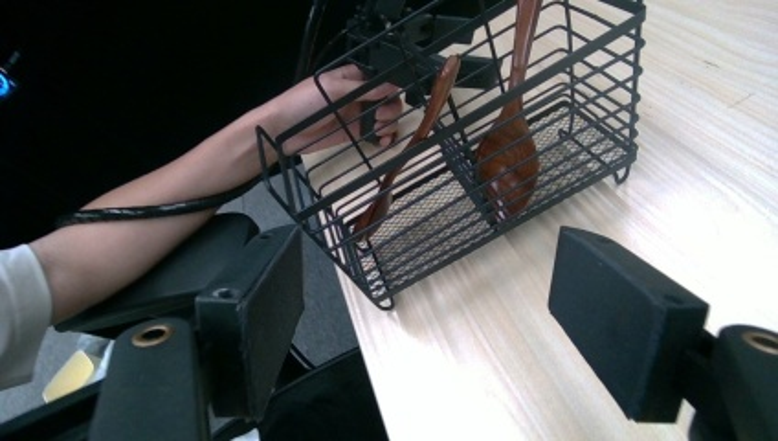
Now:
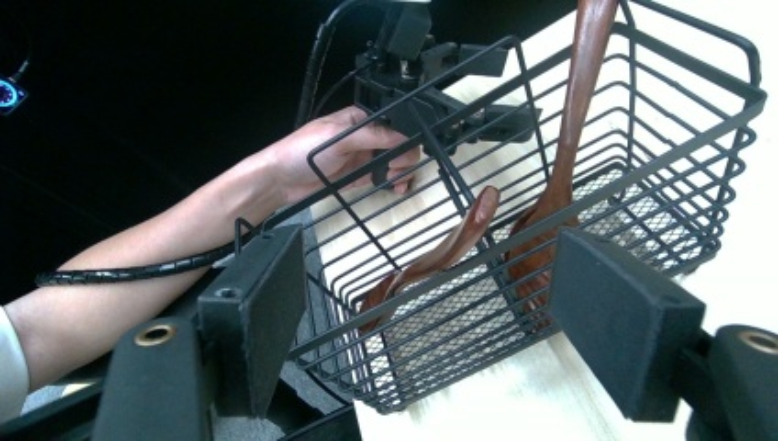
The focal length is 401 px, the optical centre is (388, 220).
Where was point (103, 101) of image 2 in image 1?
[94, 94]
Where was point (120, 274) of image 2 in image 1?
[137, 212]
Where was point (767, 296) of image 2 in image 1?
[676, 193]
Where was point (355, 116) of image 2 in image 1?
[346, 74]
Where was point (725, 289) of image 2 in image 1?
[647, 191]
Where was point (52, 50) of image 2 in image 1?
[44, 42]
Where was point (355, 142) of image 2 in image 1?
[346, 92]
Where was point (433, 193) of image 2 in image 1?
hidden
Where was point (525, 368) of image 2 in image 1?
[491, 262]
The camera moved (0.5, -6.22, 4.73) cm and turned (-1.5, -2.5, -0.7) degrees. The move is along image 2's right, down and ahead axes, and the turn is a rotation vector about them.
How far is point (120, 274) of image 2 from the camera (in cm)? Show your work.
Same point in image 1: (137, 212)
Lens distortion: small
Corrected for the turn = (137, 212) rotated by (1.5, 2.5, 0.7) degrees = (161, 199)
Shift in y = 199 - 274 = -75 px
Pixels from centre = 199 - 220 = -21 px
Depth = (focal length * move down - pixels from centre * move ahead) / shift = (401 * (-6.22) - (-21) * 4.73) / (-75) = (-2494.22 - (-99.33)) / (-75) = -2394.89 / (-75) = 31.9 cm
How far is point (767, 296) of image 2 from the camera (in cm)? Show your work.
Same point in image 1: (676, 193)
Lens distortion: small
Corrected for the turn = (676, 193) rotated by (1.5, 2.5, 0.7) degrees = (704, 185)
Shift in y = 185 - 296 = -111 px
Pixels from centre = 185 - 220 = -35 px
Depth = (focal length * move down - pixels from centre * move ahead) / shift = (401 * (-6.22) - (-35) * 4.73) / (-111) = (-2494.22 - (-165.55)) / (-111) = -2328.67 / (-111) = 21.0 cm
